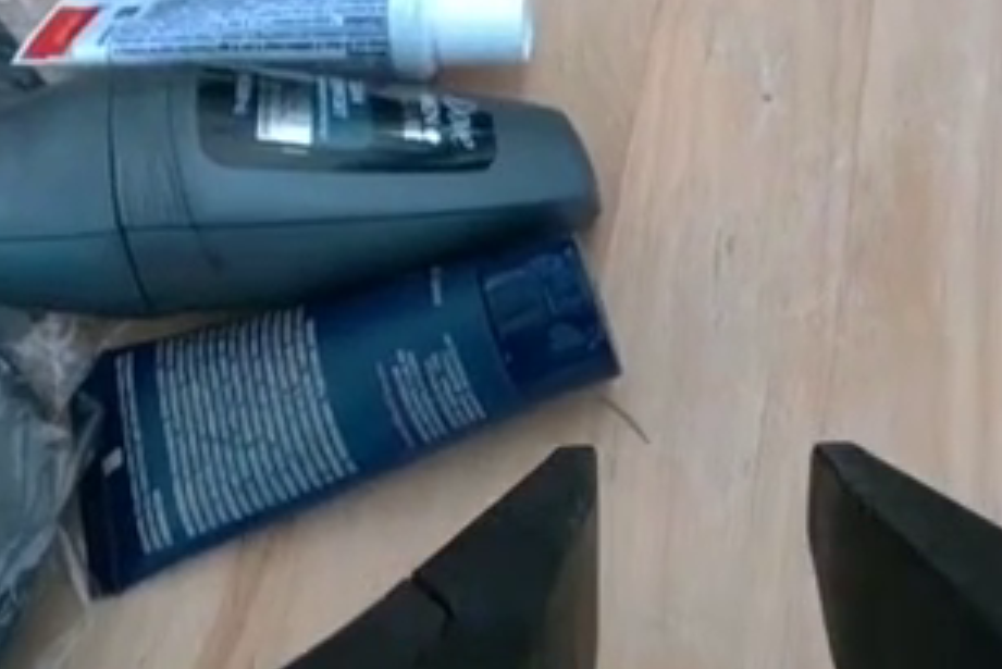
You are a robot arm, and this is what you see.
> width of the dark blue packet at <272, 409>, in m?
0.032m
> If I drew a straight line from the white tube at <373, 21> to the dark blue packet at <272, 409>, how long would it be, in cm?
7.9cm
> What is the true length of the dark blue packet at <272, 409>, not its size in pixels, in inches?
3.9in
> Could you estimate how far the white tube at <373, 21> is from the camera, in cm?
20.7cm
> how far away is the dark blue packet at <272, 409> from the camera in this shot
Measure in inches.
7.2in
